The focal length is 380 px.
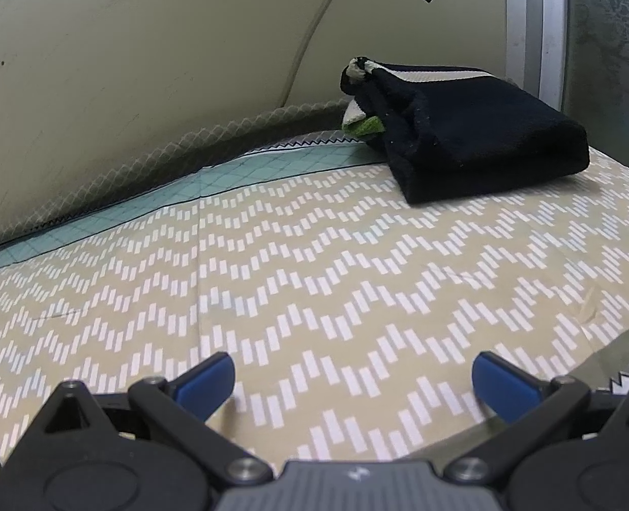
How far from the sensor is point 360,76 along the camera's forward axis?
362 mm

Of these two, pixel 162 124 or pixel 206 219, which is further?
pixel 162 124

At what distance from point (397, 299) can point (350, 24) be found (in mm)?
389

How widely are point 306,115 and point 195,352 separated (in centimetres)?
33.4

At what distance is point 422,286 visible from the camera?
19.8cm

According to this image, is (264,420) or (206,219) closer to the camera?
(264,420)

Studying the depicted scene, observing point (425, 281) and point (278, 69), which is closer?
point (425, 281)

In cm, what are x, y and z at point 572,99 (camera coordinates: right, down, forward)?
(37.3, -23.8, 42.7)

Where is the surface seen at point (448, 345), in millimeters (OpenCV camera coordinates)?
(61, 42, 163)

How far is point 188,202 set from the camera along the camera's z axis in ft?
1.095

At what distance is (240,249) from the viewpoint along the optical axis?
0.837 feet

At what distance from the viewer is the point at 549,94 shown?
0.454 m

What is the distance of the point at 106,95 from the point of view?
36.7 cm

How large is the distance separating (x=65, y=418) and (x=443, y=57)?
22.65 inches

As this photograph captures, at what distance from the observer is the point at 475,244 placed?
0.223m

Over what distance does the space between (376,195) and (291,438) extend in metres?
0.211

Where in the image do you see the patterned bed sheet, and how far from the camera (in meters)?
(297, 274), 0.223 meters

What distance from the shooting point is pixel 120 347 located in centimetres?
18.8

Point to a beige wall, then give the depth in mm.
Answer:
(120, 45), 342 mm
